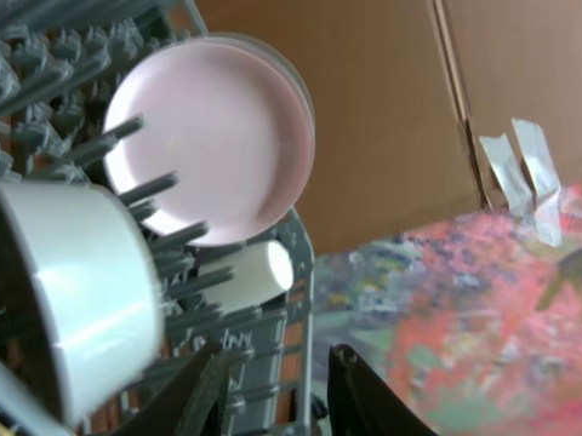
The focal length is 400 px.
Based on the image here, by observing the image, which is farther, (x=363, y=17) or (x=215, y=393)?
(x=363, y=17)

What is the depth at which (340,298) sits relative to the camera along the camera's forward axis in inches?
43.05

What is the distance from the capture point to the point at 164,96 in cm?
33.6

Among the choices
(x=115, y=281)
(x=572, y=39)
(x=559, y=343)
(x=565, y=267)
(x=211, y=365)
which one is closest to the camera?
(x=211, y=365)

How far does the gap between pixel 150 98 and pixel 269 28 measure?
0.54 meters

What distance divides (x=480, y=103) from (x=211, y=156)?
0.67 m

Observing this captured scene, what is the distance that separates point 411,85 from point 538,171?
1.134ft

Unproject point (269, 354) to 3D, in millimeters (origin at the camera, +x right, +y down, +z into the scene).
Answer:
(-27, 169, 487)

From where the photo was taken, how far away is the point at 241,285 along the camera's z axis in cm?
41.1

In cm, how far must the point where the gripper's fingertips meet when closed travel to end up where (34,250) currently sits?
10.0

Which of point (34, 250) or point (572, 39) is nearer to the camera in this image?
point (34, 250)

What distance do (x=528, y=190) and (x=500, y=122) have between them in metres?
0.18

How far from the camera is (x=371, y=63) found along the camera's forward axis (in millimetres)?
799

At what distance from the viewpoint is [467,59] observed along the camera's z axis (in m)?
0.79

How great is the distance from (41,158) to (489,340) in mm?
1182

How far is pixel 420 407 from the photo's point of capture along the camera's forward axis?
126.1 cm

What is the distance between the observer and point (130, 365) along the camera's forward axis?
0.17m

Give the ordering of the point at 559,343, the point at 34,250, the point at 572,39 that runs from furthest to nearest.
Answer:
the point at 559,343, the point at 572,39, the point at 34,250

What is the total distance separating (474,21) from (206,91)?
25.29 inches

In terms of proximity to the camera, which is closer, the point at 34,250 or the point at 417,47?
the point at 34,250

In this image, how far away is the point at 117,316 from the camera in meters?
0.15

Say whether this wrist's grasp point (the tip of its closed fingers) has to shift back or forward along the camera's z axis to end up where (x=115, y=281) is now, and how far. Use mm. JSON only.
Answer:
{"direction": "forward", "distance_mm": 62}

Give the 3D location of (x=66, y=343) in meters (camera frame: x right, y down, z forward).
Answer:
(-0.080, 0.045, 0.137)

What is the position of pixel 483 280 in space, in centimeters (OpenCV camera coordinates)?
(49.7, 16.2, 103.2)

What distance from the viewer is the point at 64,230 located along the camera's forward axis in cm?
14.9

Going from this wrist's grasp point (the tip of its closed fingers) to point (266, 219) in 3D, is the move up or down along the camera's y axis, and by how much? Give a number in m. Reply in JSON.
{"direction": "up", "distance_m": 0.032}

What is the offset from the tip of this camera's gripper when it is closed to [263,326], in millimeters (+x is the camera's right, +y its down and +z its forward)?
(-33, 113, 437)
